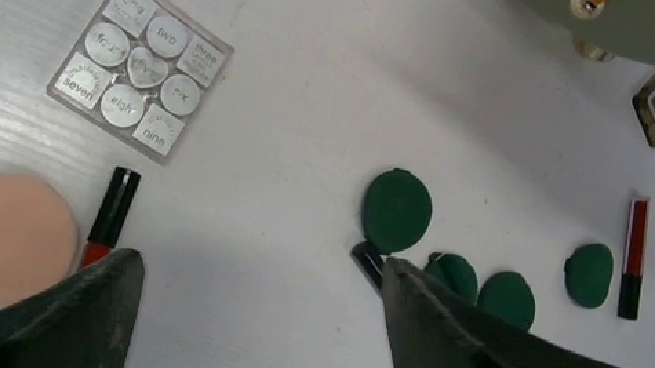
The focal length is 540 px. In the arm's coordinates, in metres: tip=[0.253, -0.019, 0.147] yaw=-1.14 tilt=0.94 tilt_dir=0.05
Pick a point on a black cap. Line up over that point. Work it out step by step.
Black cap: at (105, 233)
Going straight down, the gripper lands at: (145, 228)
Offset right in the image ≈ -0.020 m
Offset up in the image ≈ -0.001 m
Image right, in the arm's axes = (cos(yaw), sin(yaw)) = (cos(-1.14), sin(-1.14)) = (0.418, -0.909)
Image up, in the arm's axes = (-sin(yaw), cos(yaw)) = (0.909, 0.418)
Move = offset right × image right + offset up × image up = -0.020 × (0.418, -0.909) + (-0.001) × (0.909, 0.418) = (-0.009, 0.018) m
New position = tip + move = (0.253, -0.019) + (-0.009, 0.018) = (0.244, -0.001) m
Distance to move = √((-0.009)² + 0.018²) = 0.02012 m
Already lined up (within 0.02 m)? 0.02012 ≥ 0.02, so no
